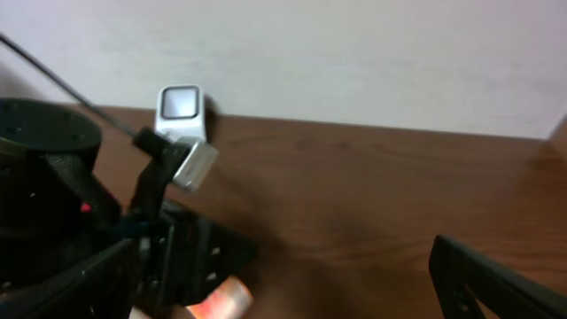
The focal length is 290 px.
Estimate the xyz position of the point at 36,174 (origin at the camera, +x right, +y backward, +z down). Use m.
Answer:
(-0.120, -0.140, 0.008)

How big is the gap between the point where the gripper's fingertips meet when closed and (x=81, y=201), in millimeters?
141

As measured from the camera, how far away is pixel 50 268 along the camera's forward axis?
165mm

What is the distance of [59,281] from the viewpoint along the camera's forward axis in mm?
66

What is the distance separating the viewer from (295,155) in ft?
1.833

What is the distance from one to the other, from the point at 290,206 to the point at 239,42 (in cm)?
32.5

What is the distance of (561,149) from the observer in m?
0.580

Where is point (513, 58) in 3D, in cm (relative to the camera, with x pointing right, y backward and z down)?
(41.6, -50.9, -17.9)

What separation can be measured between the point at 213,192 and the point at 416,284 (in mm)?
330

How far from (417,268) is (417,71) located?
36.1 centimetres

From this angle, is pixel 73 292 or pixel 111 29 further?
pixel 111 29

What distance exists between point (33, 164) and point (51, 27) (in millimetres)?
613

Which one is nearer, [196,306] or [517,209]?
[196,306]

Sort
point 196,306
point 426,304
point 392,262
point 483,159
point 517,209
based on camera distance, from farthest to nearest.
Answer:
point 483,159 > point 517,209 > point 392,262 > point 426,304 > point 196,306

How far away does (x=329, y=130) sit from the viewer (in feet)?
2.033

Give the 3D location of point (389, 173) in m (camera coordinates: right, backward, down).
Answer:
(0.199, -0.527, 0.027)

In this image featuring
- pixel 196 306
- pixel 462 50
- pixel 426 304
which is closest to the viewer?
pixel 196 306

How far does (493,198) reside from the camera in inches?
19.11

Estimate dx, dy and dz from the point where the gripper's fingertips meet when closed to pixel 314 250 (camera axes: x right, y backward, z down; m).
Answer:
(0.047, -0.314, 0.096)

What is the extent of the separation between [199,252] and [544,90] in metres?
0.680

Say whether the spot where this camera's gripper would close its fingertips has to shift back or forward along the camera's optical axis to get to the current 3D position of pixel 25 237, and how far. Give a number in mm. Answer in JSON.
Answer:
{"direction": "forward", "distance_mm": 56}

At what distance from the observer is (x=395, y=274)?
1.258ft

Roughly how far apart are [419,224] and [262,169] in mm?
275

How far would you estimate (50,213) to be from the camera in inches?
6.04

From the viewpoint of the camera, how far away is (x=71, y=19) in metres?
0.559

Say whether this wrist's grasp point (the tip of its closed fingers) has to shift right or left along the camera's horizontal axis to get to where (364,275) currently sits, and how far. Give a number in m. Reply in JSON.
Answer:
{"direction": "right", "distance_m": 0.112}

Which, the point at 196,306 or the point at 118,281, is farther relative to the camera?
the point at 196,306
